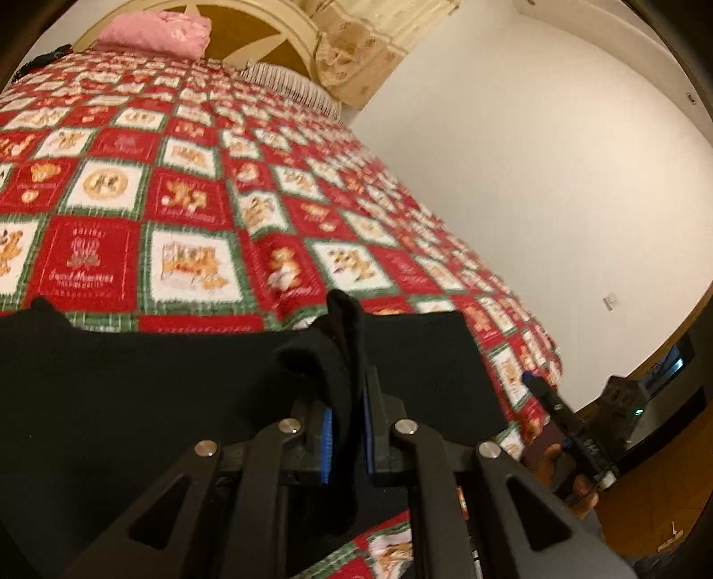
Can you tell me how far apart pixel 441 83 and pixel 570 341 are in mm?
1920

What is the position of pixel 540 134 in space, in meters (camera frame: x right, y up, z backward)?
(1.090, 0.963, -1.032)

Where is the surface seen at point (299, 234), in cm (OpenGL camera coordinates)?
(-5.4, 7.8, -29.3)

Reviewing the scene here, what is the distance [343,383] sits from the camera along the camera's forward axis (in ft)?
0.316

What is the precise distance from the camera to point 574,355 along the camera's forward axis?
1.080m

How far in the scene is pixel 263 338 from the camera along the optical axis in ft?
0.563

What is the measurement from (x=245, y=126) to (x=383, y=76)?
159.8cm

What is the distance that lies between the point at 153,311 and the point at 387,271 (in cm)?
25.0

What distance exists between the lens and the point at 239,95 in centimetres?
59.5

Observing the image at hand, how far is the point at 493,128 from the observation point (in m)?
1.230

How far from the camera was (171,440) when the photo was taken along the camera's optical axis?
100 mm

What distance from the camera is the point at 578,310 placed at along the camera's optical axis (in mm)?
1057

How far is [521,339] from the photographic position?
0.417m

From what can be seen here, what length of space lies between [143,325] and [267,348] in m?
0.084

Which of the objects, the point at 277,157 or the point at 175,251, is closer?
the point at 175,251

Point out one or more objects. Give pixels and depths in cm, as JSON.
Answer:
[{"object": "bedspread", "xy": [187, 188], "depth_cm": 23.2}, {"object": "black pants", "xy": [147, 391], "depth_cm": 10.6}]

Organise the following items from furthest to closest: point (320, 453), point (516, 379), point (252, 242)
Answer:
point (516, 379)
point (252, 242)
point (320, 453)
